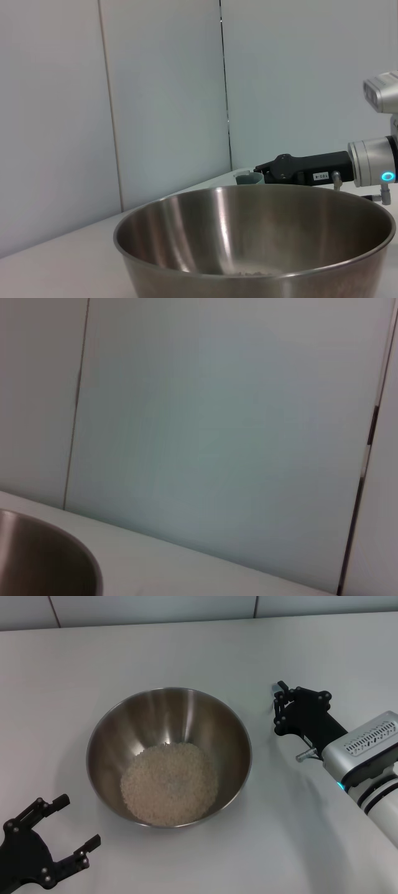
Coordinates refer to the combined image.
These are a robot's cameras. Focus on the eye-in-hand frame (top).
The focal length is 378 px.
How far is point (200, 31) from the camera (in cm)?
87.6
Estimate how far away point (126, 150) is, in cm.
68.9
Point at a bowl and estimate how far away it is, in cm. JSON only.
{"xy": [249, 243], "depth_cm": 38.5}
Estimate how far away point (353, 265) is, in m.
0.220
